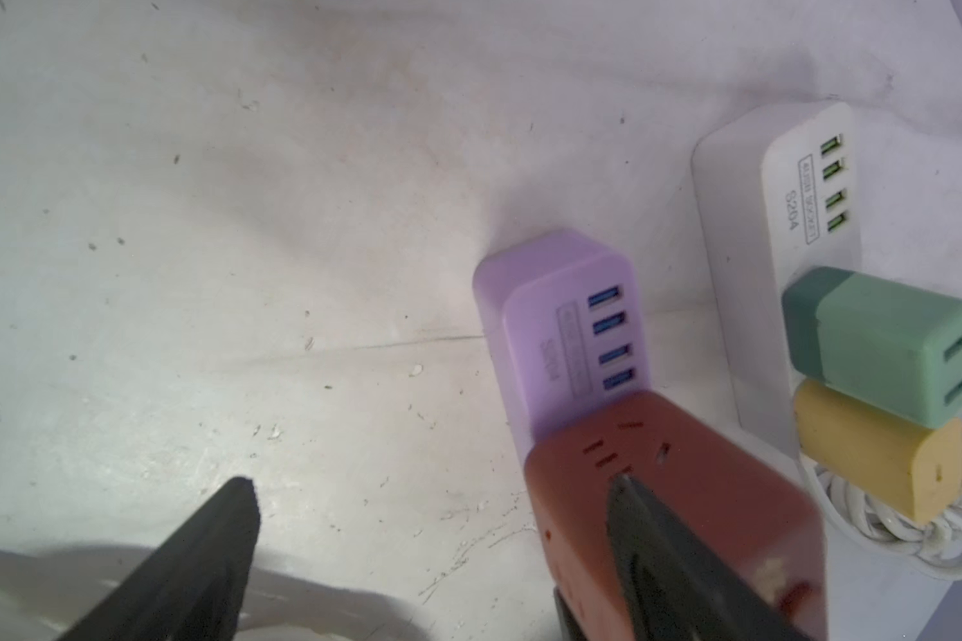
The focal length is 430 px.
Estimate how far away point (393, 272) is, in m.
0.154
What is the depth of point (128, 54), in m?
0.118
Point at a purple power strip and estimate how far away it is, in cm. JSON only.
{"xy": [553, 317], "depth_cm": 14.4}
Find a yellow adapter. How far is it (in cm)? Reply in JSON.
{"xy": [873, 451], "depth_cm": 17.5}
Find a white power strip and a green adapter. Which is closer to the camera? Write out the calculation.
White power strip: at (733, 250), depth ≈ 19.1 cm
Green adapter: at (880, 338), depth ≈ 15.7 cm
Depths: 15.7 < 19.1
Closer to the camera: green adapter
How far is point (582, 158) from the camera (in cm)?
17.0
